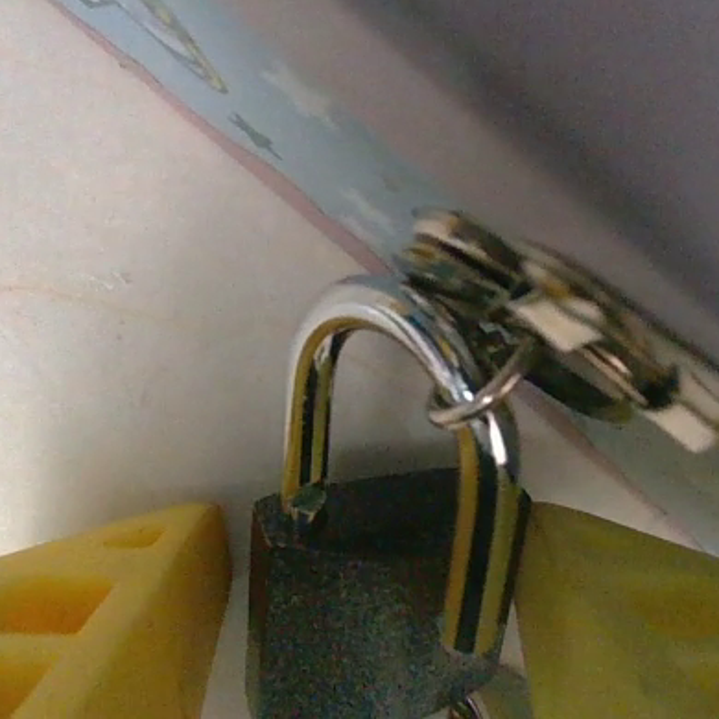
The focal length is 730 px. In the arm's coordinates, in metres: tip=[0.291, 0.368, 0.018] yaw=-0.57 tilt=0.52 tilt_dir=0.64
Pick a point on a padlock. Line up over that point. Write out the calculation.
Padlock: pixel (365, 616)
Where the gripper would land: (368, 535)
Gap right in the image ≈ -0.003 m
Gap up in the image ≈ -0.003 m
Image right, in the arm's axes = (cos(yaw), sin(yaw)) = (cos(-0.57), sin(-0.57)) = (0.842, -0.540)
Image up, in the arm's axes = (-sin(yaw), cos(yaw)) = (0.540, 0.842)
Move = gap right × image right + gap up × image up = -0.003 × (0.842, -0.540) + (-0.003) × (0.540, 0.842) = (-0.004, -0.001) m
Goal = tip + move = (0.291, 0.368) + (-0.004, -0.001) = (0.287, 0.367) m
Length of the move = √((-0.004)² + (-0.001)²) = 0.004 m
Lined up already (within 0.02 m)? 0.004 < 0.02, so yes
